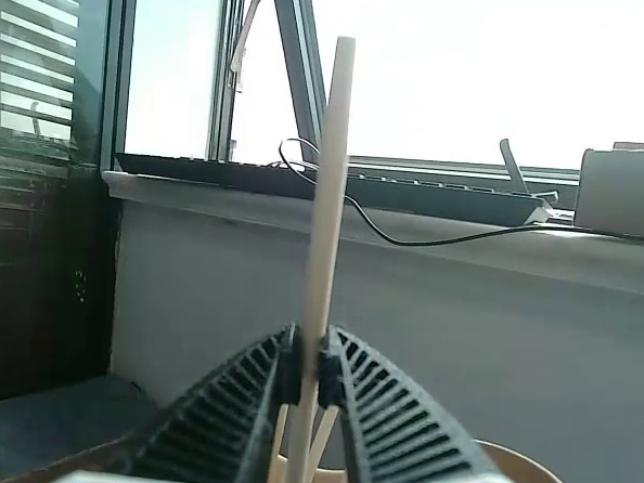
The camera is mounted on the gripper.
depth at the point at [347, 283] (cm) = 45
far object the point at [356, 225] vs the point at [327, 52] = point at [327, 52]
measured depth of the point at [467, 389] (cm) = 38
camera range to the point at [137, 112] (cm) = 69
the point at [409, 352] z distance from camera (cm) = 41
